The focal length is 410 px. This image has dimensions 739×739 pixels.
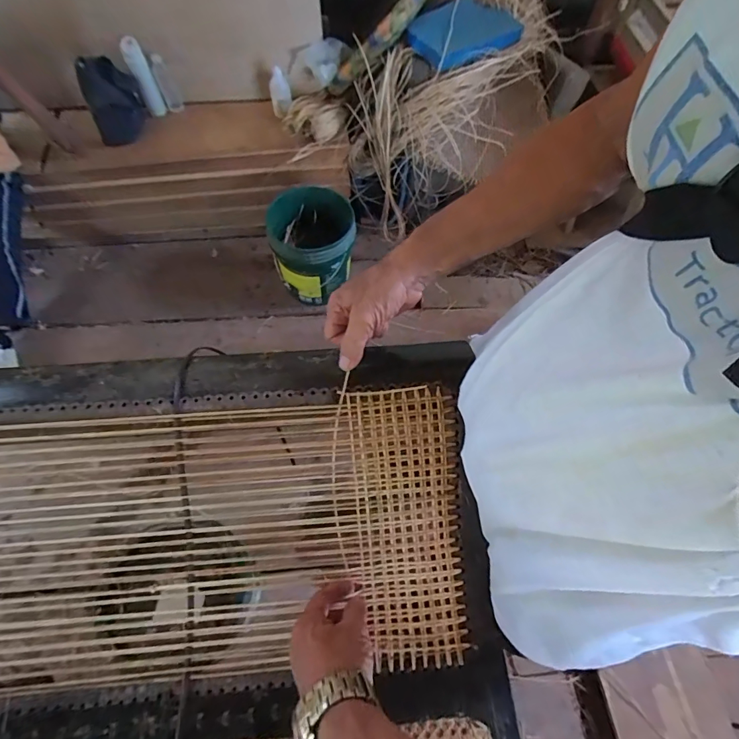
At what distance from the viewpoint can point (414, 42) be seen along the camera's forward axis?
128.6 centimetres

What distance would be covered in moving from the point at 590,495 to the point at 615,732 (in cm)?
122.7

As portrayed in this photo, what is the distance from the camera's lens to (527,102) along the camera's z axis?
141.0 cm

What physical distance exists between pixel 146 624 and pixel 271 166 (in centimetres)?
144.2

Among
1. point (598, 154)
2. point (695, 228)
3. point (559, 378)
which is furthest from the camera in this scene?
point (598, 154)

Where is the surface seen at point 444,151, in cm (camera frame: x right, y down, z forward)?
(24.9, -72.0, 136.5)

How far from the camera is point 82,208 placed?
4.899ft

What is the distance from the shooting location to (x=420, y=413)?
0.454 m

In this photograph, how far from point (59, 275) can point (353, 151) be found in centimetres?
120.3

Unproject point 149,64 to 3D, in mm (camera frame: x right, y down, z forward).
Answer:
(-747, -1038, 1403)

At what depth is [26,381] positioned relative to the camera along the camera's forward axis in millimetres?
460

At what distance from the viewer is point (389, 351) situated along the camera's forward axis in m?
0.497

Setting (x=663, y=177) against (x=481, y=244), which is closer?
(x=663, y=177)

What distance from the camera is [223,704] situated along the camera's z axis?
16.67 inches

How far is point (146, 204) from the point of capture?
1.500 meters

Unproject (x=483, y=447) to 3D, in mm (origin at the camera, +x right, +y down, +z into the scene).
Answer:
(96, 67, 349)

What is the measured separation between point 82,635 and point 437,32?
5.454 ft

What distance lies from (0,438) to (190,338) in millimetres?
1065

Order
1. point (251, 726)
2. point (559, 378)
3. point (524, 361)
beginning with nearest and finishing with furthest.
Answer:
1. point (559, 378)
2. point (524, 361)
3. point (251, 726)

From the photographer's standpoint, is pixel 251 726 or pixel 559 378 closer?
pixel 559 378

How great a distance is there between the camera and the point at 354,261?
163.3 cm

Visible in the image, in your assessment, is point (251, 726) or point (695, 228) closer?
point (695, 228)

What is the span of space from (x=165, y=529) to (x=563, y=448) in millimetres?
412
